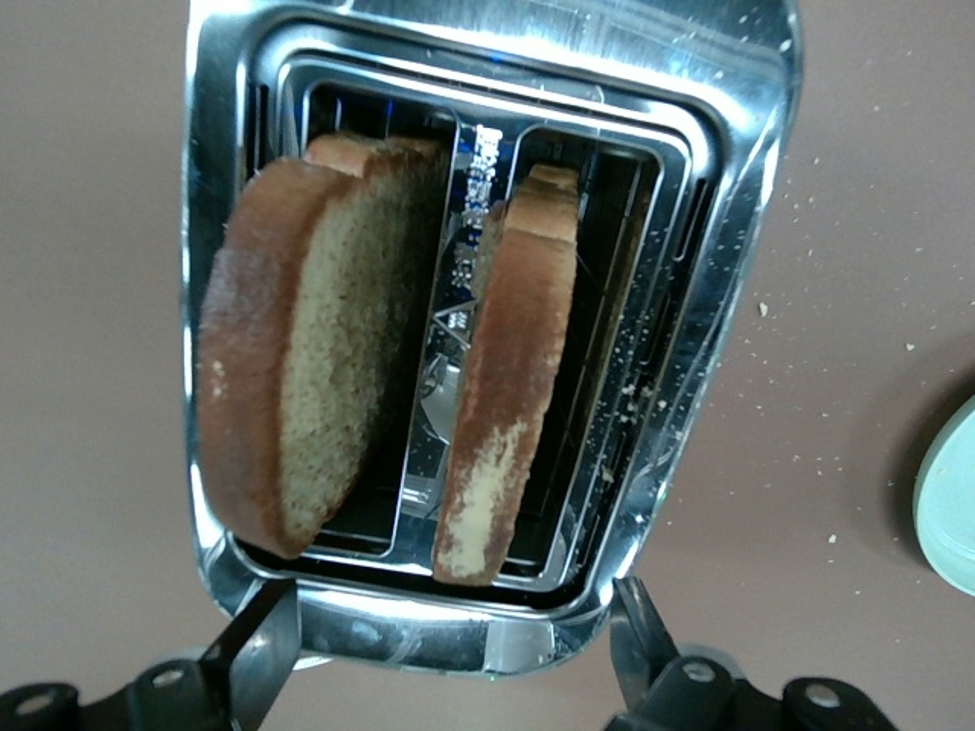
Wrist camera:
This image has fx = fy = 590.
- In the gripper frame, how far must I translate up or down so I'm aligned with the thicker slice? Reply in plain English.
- In the tool frame, the up-or-down offset from the tool line to the thicker slice is 63 mm up.
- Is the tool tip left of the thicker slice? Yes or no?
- No
